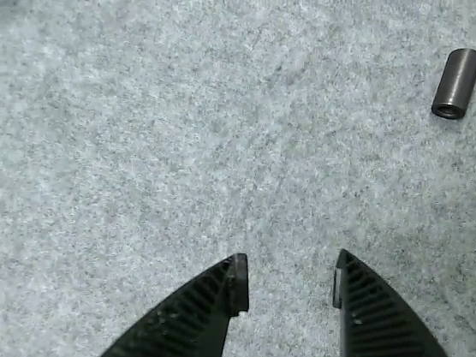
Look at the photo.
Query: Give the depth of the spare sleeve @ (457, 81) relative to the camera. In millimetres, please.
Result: 190 millimetres
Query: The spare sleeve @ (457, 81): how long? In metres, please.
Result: 0.034 metres
